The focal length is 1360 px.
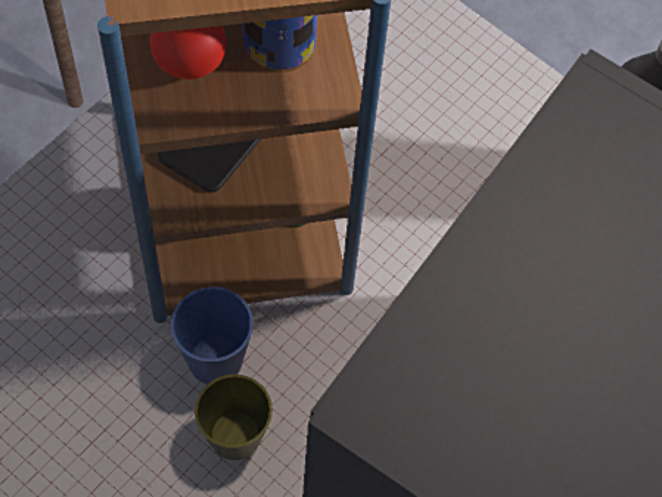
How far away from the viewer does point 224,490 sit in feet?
4.75

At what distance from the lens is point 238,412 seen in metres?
1.48

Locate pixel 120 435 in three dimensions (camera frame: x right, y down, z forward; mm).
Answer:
(-223, 198, 1470)

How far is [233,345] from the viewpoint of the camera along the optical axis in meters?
1.51

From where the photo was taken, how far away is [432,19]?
67.94 inches

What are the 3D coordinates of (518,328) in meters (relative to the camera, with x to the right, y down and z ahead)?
(0.139, 0.059, 1.008)

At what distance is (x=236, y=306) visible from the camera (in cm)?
144.8

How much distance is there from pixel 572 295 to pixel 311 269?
0.56 meters

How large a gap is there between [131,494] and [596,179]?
2.104 feet

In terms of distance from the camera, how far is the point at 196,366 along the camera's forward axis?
1.43m

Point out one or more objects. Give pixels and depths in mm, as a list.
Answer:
- cup (213,332): 1511 mm

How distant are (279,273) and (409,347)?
55.8cm

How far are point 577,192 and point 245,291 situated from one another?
1.835 feet

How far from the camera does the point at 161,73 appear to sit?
1.23m

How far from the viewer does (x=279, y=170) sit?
139.6 centimetres
